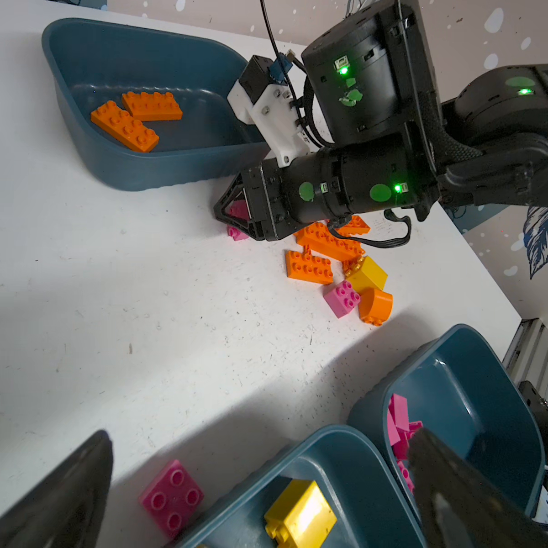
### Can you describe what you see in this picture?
A black robot arm reaches over a white table scattered with orange, pink and yellow toy bricks, with dark teal bins around them, some holding bricks.

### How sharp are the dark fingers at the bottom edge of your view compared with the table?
Blurry, while the table is sharper

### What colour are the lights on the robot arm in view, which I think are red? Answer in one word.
Green

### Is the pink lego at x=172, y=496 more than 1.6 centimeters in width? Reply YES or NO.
YES

